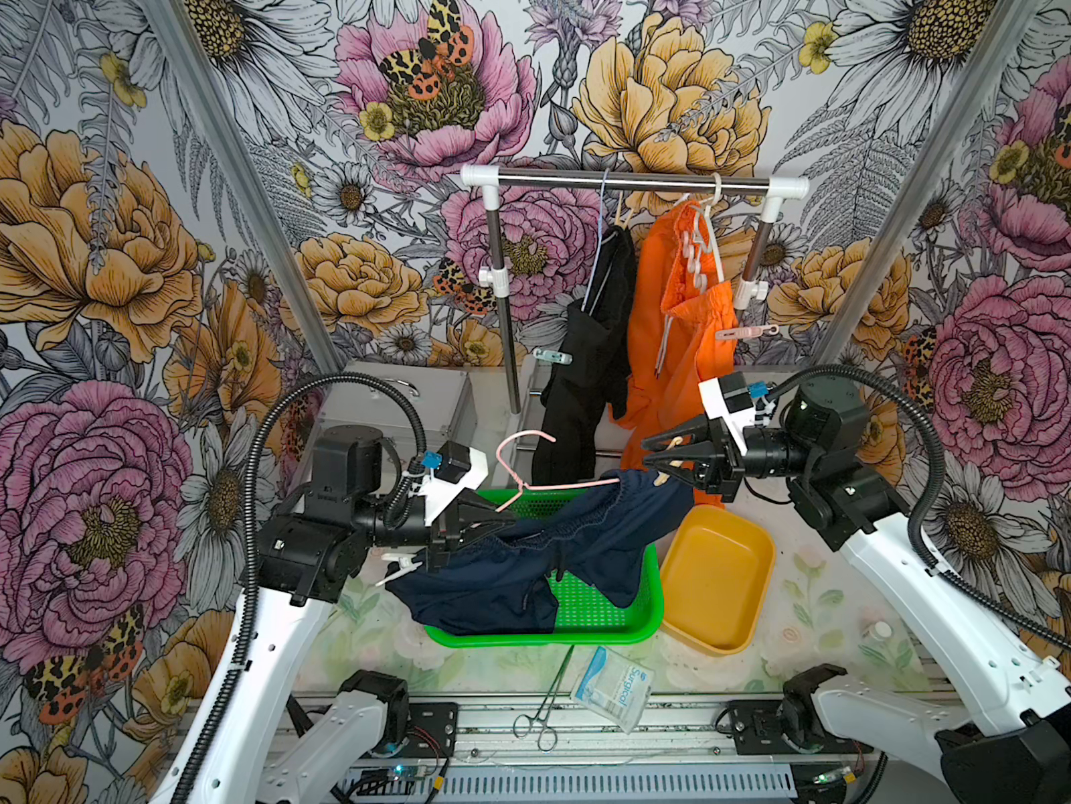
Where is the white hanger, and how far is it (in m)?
(713, 241), 0.705 m
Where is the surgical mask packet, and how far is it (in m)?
(615, 687), 0.789 m
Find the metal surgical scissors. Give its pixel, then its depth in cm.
(547, 739), 75.1 cm
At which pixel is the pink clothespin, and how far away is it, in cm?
(723, 333), 67.4 cm
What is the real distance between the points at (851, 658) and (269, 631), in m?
0.851
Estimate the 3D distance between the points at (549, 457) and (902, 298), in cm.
75.4
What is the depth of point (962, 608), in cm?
43.8
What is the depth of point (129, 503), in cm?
67.3
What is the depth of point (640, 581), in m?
0.855
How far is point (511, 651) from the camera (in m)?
0.824
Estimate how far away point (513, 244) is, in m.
1.020
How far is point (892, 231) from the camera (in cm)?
97.1
